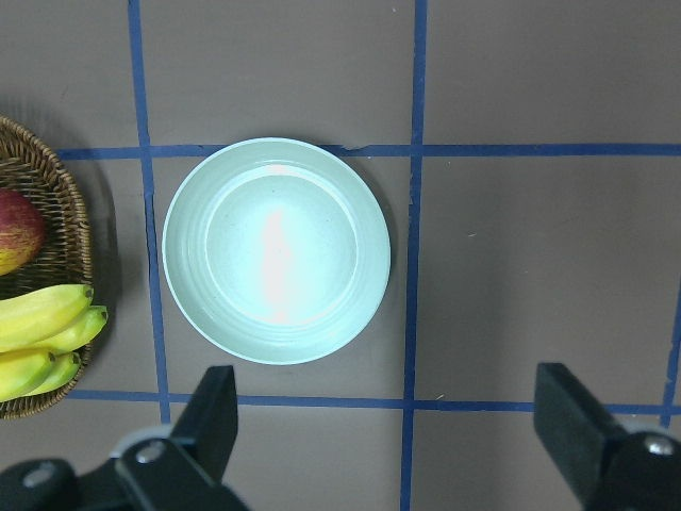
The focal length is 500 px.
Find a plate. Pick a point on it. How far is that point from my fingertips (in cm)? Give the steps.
Where the fingertips would meet: at (384, 375), depth ~ 15.9 cm
Plate: at (275, 245), depth ~ 44.0 cm
Forward = object depth - fingertip depth = 44.0 - 15.9 = 28.1 cm
Right of the fingertips ~ -7.7 cm
Down from the fingertips ~ -4.6 cm
Distance = sqrt(forward**2 + right**2 + down**2) = sqrt(28.1**2 + (-7.7)**2 + (-4.6)**2) = 29.5 cm
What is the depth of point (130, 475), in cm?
9.3
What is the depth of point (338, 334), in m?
0.442
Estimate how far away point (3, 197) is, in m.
0.402
